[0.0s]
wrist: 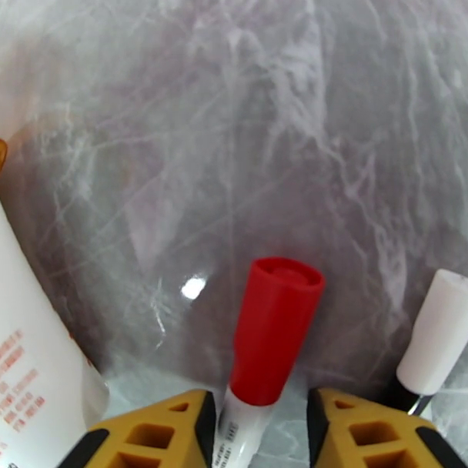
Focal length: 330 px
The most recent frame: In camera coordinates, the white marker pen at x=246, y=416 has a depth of 7.9 cm.
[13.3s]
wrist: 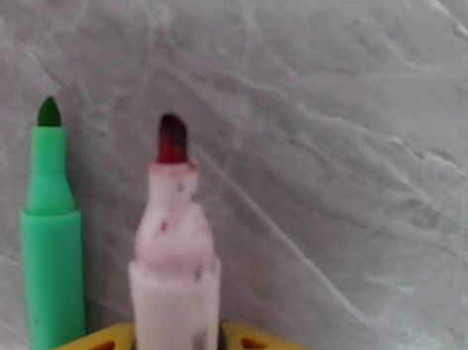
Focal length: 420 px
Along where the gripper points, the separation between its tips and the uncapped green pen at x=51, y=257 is 0.7 cm.
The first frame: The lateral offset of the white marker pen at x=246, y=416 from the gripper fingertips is 0.7 cm to the left.
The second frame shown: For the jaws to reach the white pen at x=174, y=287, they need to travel 0.4 cm to the left, 3.4 cm up and 1.3 cm back.
